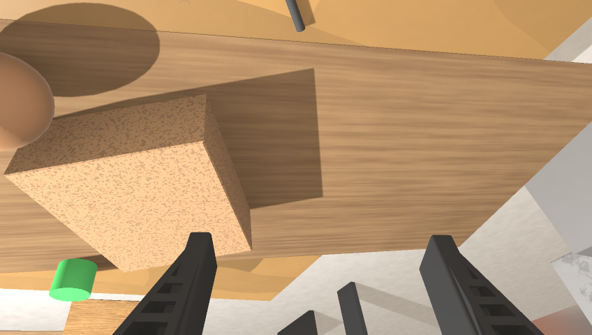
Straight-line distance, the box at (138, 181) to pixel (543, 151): 32 cm.
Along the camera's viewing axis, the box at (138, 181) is 19 cm out.
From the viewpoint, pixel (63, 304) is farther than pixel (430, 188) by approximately 159 cm.
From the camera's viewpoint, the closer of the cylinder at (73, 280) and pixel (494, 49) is pixel (494, 49).
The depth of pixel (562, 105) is 25 cm.
